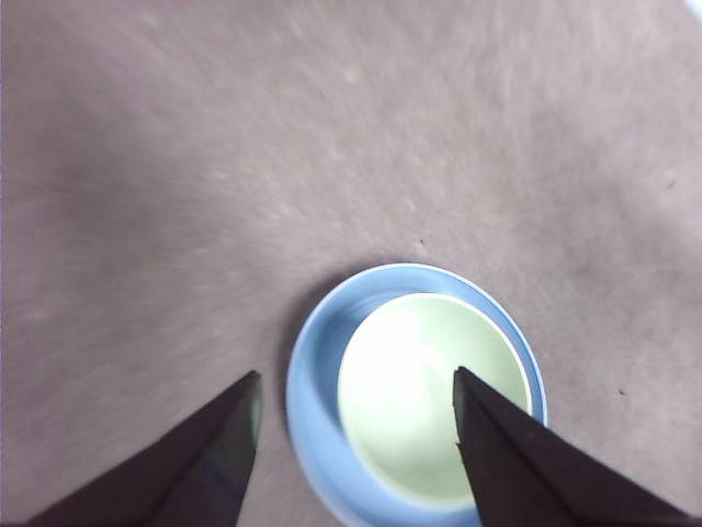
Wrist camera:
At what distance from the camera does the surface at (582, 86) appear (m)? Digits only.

0.564

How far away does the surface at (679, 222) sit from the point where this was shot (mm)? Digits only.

536

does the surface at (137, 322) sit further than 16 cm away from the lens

Yes

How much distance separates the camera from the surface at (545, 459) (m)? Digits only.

0.080

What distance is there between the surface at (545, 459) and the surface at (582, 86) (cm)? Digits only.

58.1

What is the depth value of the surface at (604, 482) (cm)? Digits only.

7.4

